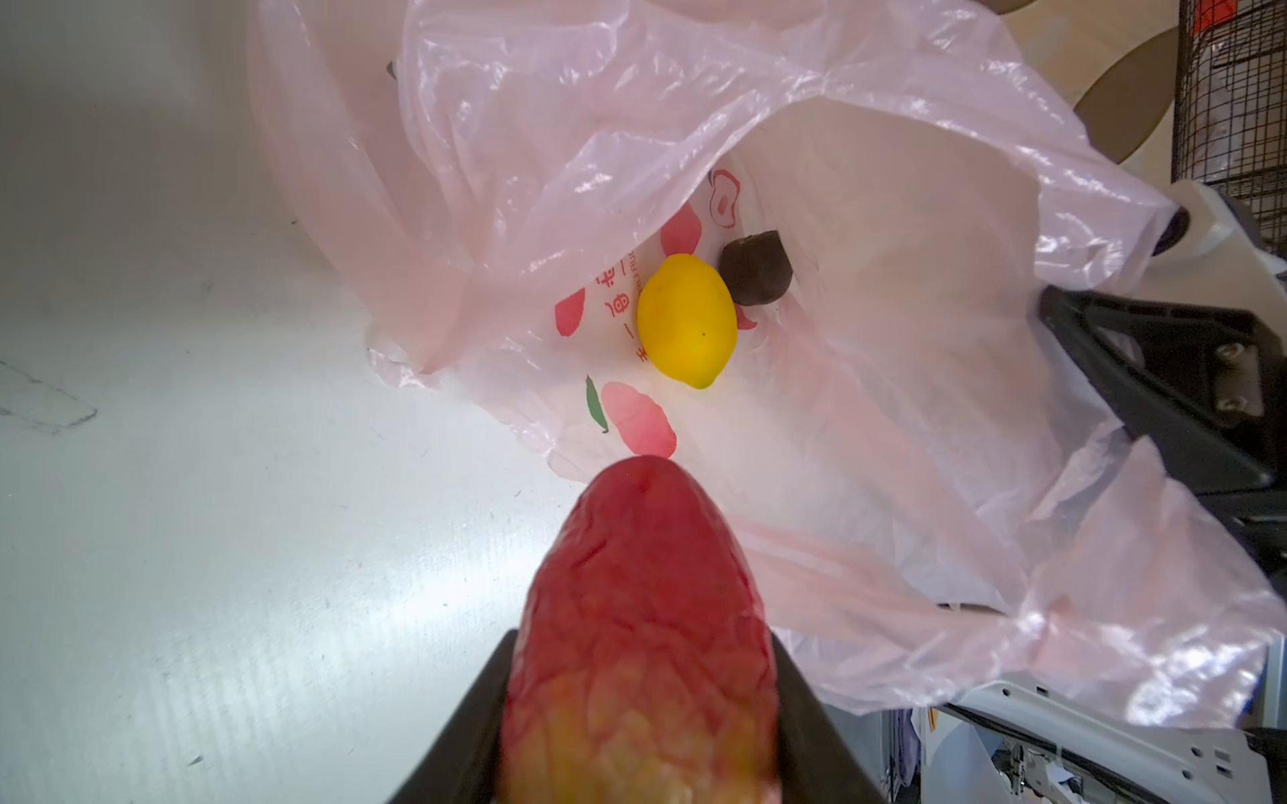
1. What's the grasp width for the lumpy yellow-green fruit at [686, 303]?
75mm.
2. Can you tell how far the lumpy yellow-green fruit at [686, 303] is from the camera?
301mm.
3. Could you work out the distance between the lumpy yellow-green fruit at [686, 303] and the long red fruit at [641, 707]?
259mm.
4. Quick one: depth of the long red fruit at [641, 707]?
66mm.
